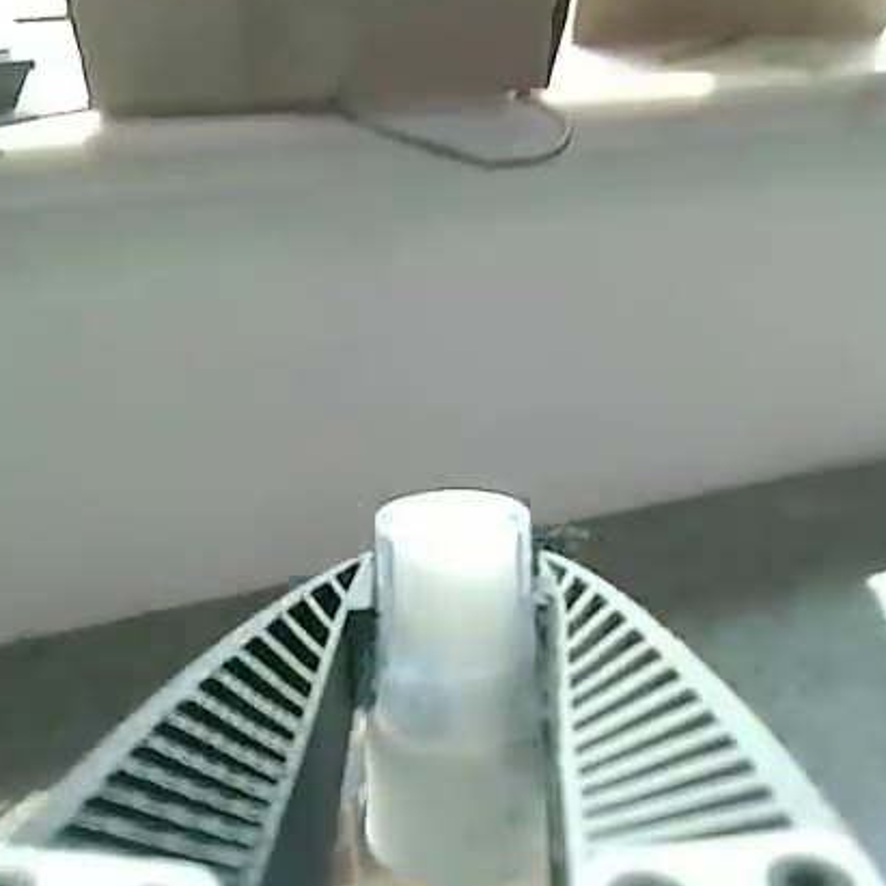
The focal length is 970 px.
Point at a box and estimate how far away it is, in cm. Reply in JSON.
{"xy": [395, 16], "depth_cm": 35.5}
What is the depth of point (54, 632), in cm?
52.1
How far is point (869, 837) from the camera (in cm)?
42.9
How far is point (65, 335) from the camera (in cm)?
43.9
